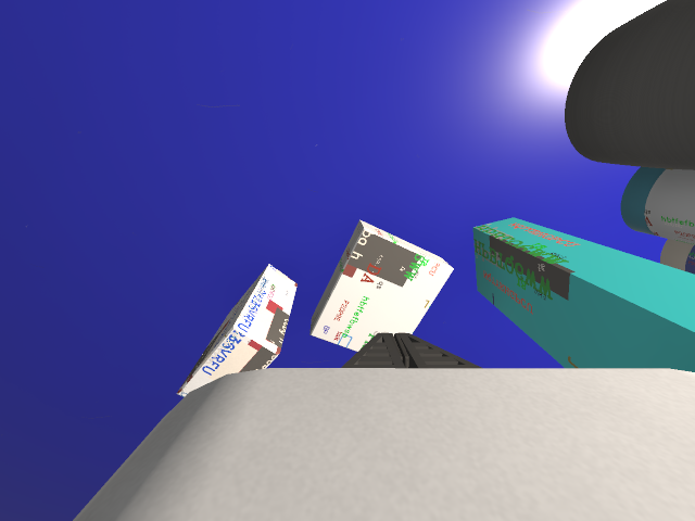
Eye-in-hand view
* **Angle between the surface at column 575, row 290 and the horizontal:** 90 deg
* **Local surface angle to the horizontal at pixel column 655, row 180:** 89 deg
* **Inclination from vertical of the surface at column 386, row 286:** 90 deg
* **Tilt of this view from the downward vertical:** 21 deg
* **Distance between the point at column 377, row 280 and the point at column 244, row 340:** 82 millimeters
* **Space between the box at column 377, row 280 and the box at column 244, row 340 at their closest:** 19 millimeters
